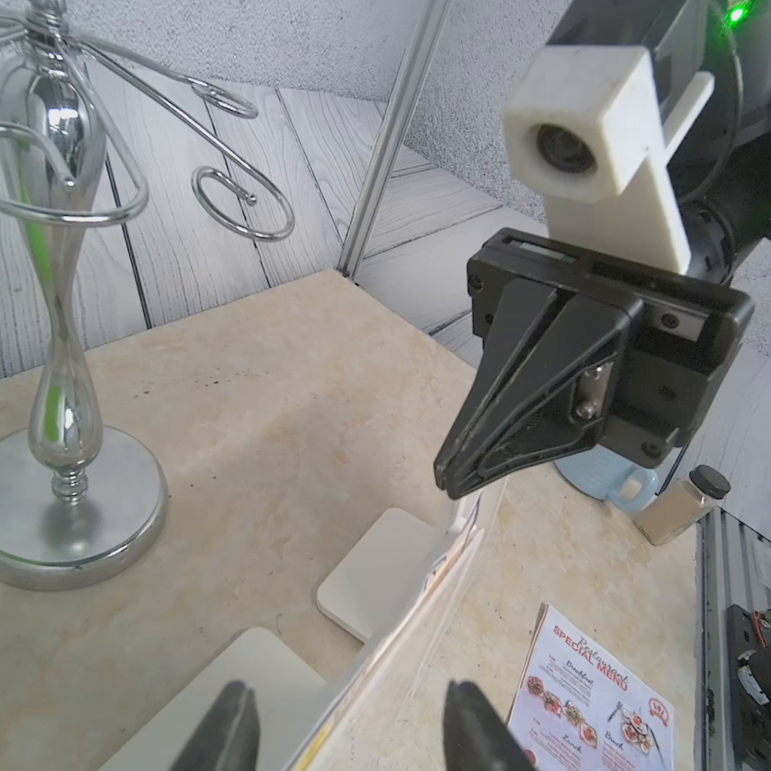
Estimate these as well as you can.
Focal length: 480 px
Prompt: gripper pushed 10 cm where it points... still short of the chrome stand located at column 62, row 505? (yes/no)
Response: Yes.

Prompt: Find the left/right offset of the chrome stand located at column 62, row 505 relative to the tips of the gripper. Tell me briefly.
Response: Looks like 21.1 cm left.

